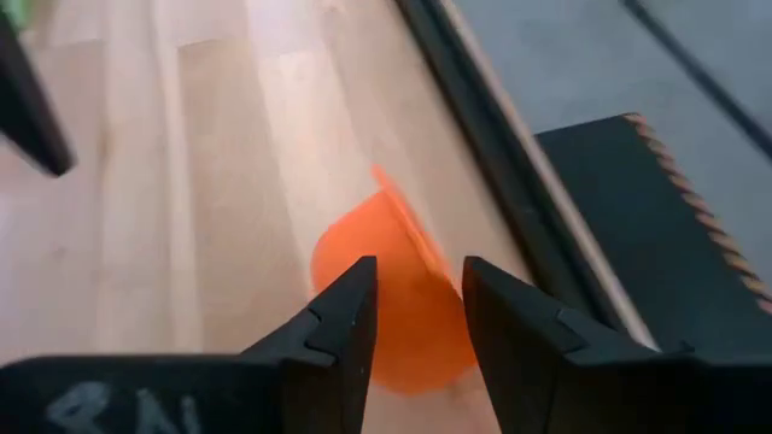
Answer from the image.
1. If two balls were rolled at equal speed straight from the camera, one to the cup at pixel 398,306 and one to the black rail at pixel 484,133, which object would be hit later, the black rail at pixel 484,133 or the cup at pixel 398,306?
the black rail
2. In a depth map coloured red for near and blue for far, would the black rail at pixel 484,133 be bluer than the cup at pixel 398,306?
yes
